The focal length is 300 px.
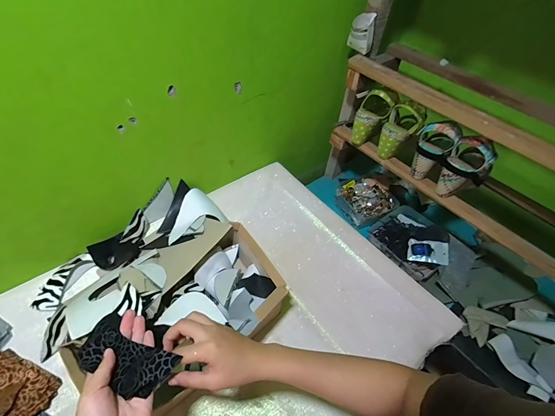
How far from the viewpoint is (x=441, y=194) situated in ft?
2.258

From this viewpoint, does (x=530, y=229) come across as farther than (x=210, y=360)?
Yes

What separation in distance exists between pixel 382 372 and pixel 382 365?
0.013m

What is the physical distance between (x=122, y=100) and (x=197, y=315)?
0.382 meters

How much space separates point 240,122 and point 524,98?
0.607 m

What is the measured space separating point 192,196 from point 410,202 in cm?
74.9

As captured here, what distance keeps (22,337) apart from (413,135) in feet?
2.998

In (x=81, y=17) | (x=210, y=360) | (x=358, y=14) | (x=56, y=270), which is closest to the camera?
(x=210, y=360)

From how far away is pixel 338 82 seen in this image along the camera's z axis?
86.7 cm

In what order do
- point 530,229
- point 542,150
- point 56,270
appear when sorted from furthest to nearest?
point 530,229 > point 56,270 > point 542,150

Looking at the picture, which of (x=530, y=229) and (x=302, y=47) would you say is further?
(x=530, y=229)

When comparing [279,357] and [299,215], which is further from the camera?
[299,215]

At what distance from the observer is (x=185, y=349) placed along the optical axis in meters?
0.349

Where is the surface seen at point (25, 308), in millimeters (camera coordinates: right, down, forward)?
(-483, 193, 566)

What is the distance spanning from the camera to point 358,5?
0.699 metres

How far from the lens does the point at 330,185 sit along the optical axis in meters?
1.085

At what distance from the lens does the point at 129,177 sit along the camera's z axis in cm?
61.2

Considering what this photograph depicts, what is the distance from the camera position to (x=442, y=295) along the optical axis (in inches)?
29.97

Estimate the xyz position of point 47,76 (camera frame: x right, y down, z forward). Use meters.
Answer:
(-0.330, -0.189, 0.424)

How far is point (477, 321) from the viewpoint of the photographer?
2.350ft

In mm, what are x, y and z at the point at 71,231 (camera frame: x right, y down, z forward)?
(-424, 48, 610)

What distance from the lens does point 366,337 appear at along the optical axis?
597 mm

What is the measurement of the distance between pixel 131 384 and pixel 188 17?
545 millimetres
